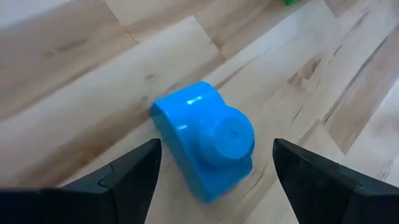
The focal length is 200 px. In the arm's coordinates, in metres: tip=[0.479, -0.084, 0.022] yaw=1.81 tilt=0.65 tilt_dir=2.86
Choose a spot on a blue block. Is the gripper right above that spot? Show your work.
Blue block: pixel (206, 140)
Spot straight below the gripper: (219, 149)
Gap right in the image ≈ -0.017 m
Gap up in the image ≈ 0.003 m
Image right, in the arm's axes = (cos(yaw), sin(yaw)) = (cos(1.81), sin(1.81)) = (-0.237, 0.972)
Image up, in the arm's axes = (-sin(yaw), cos(yaw)) = (-0.972, -0.237)
Move = gap right × image right + gap up × image up = -0.017 × (-0.237, 0.972) + 0.003 × (-0.972, -0.237) = (0.001, -0.017) m
Goal = tip + move = (0.479, -0.084) + (0.001, -0.017) = (0.480, -0.101) m
Length of the move = √(0.001² + (-0.017)²) = 0.017 m
Lined up (within 0.02 m)? 0.017 < 0.02, so yes
